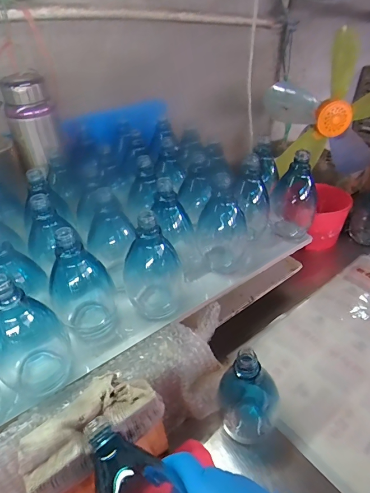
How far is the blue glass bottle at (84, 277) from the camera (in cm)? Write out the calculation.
Edges: (54, 237), (118, 320)
True size ≈ 12.3 cm
Apparent size = √((118 - 54)² + (320 - 237)²) = 105 px
Focal length ≈ 340 px
Depth = focal length · true size / apparent size = 340 · 12.3 / 105 = 39.8 cm
